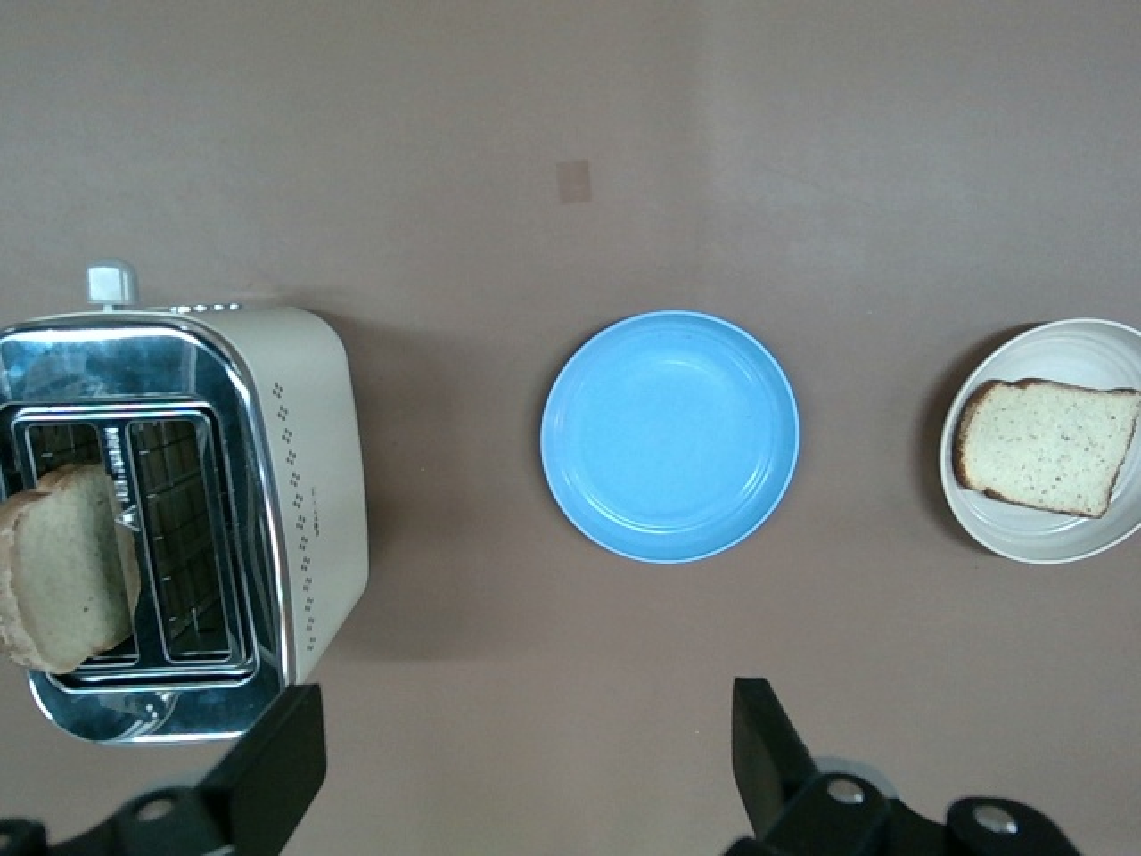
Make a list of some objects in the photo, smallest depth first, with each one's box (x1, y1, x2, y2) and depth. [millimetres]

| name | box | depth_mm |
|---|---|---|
| bread slice | [0, 465, 141, 674] | 358 |
| silver toaster | [0, 262, 369, 744] | 360 |
| white plate | [940, 319, 1141, 564] | 537 |
| bread slice | [954, 378, 1141, 519] | 540 |
| blue plate | [540, 310, 799, 564] | 544 |

